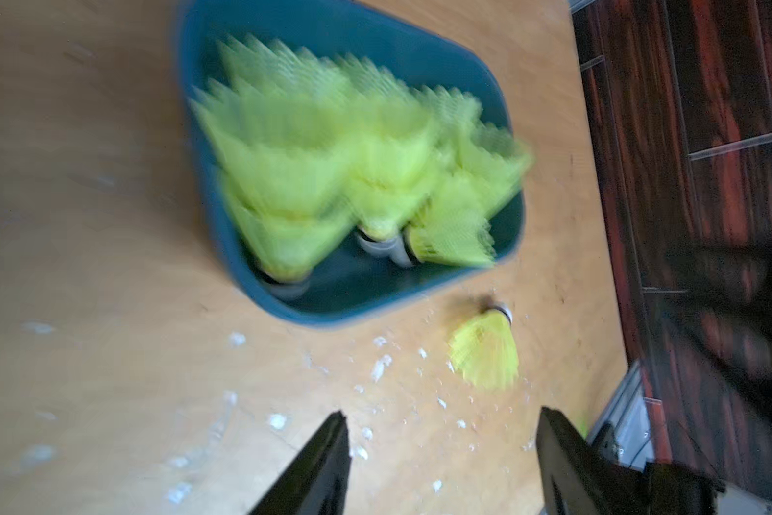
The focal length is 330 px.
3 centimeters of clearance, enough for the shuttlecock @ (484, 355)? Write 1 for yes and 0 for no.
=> 0
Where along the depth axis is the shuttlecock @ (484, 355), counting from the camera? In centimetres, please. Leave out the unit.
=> 31.6
